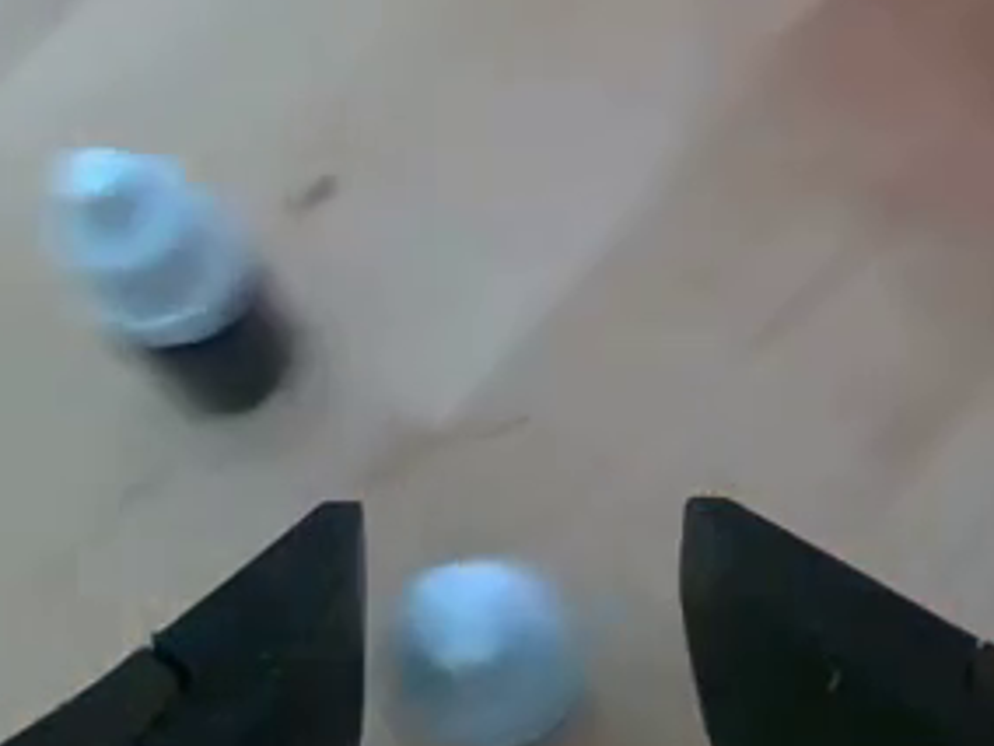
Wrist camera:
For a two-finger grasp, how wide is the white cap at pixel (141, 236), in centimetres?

1.6 centimetres

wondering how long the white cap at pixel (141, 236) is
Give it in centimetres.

2.6 centimetres

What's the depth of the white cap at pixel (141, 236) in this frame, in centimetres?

12.2 centimetres

